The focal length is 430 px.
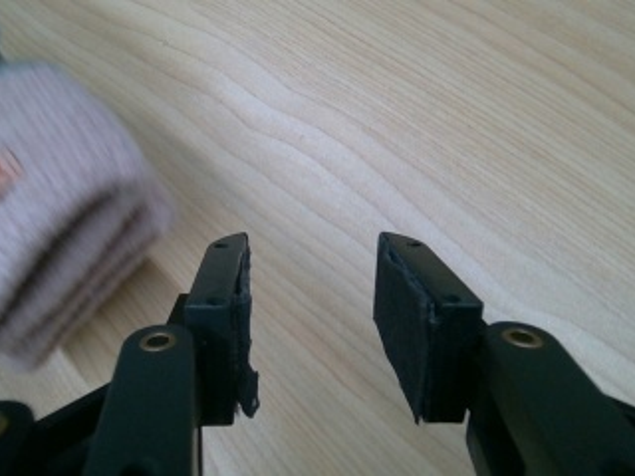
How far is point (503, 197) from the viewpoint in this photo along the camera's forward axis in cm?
18.2

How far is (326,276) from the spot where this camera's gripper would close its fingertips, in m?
0.058

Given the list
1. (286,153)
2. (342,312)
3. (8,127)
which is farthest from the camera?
(286,153)

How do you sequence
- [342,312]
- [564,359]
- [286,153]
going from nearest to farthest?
1. [564,359]
2. [342,312]
3. [286,153]

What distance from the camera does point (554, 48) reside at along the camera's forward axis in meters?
0.209

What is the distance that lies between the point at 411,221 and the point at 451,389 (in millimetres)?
109

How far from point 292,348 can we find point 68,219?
8.9 centimetres

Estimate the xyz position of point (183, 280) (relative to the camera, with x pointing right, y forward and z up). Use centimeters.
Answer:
(-5.4, 16.9, -1.7)

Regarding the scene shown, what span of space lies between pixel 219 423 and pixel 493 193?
5.87 inches

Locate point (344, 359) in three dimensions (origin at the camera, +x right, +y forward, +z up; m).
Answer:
(0.009, 0.159, -0.044)

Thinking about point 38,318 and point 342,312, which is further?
point 342,312

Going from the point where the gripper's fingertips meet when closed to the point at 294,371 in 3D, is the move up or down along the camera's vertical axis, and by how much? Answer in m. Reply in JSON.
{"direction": "down", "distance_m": 0.042}

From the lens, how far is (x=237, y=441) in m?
0.148

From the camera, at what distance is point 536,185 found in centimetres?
18.4

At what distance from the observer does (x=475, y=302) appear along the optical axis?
72 millimetres

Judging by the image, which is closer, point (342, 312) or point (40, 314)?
point (40, 314)

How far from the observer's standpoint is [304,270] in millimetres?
171

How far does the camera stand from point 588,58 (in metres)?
0.206

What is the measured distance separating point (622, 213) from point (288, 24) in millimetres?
169

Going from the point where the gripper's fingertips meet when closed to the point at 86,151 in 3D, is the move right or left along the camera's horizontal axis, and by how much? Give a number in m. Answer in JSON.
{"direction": "left", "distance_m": 0.063}

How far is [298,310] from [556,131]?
0.134m

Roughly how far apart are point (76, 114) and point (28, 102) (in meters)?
0.013

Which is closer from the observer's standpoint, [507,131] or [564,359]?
[564,359]

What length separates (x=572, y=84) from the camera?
0.201 m

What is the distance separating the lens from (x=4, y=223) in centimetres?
10.4

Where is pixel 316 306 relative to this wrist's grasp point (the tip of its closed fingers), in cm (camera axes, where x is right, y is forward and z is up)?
(0.1, 5.3, -2.0)

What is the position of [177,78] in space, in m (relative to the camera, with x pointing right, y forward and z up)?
(-0.069, 0.205, 0.078)
